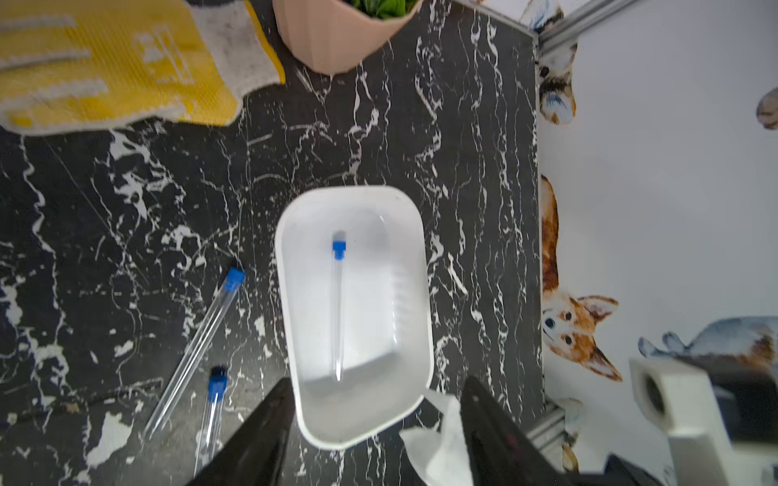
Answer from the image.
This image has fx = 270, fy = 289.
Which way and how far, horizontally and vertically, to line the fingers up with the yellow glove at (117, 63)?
219 millimeters left and 107 millimeters up in the gripper's own frame.

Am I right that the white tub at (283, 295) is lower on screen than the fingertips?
No.

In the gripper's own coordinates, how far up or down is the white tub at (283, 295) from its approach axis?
The up/down move of the end effector in its own frame that lines it up with the white tub at (283, 295) is 65 millimeters down.

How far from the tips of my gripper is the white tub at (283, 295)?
Something like 172 millimeters.

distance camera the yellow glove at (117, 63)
226 millimeters from the camera.

